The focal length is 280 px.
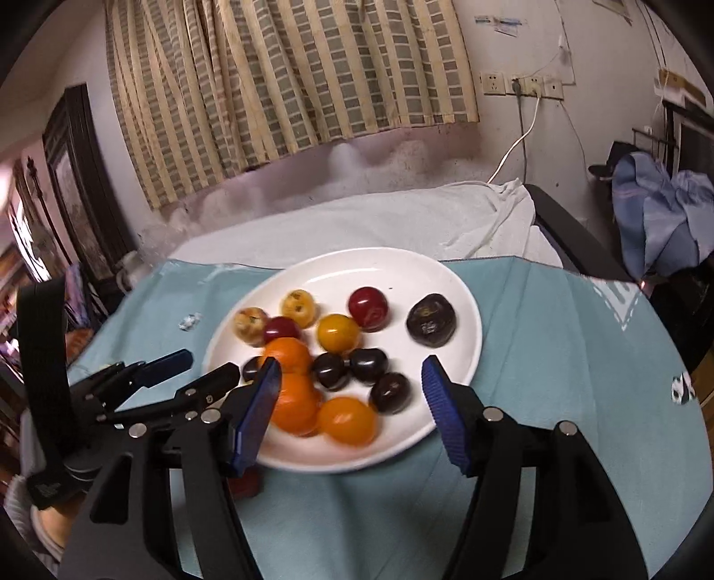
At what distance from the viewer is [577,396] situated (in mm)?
131

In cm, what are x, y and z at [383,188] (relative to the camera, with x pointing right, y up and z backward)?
(11.5, 39.1, -98.2)

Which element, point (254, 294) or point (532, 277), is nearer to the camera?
point (532, 277)

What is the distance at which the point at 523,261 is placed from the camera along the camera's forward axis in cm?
24.8

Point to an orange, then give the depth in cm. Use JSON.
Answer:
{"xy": [348, 420], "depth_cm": 15.9}

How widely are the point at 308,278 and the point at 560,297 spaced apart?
28.1 centimetres

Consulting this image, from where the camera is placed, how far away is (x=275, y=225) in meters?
0.56

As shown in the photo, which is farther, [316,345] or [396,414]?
[316,345]

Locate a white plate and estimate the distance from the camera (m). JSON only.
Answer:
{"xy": [464, 357], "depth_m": 0.185}

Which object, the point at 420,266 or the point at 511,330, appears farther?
the point at 420,266

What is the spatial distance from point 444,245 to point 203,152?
0.96 metres

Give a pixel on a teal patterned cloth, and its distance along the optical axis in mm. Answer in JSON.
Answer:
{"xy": [558, 357], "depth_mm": 160}

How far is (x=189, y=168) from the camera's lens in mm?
961

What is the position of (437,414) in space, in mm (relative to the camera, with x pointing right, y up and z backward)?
(31, -46, -92)

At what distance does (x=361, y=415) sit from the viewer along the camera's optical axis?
0.16 m

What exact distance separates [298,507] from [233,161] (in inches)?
37.36

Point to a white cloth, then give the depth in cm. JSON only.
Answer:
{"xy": [402, 219], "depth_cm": 43.5}

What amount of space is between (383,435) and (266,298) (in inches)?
8.35

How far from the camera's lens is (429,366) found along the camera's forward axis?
0.356 feet

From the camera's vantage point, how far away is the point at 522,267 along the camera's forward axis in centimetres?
24.2

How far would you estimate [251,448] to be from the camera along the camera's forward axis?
6.9 centimetres
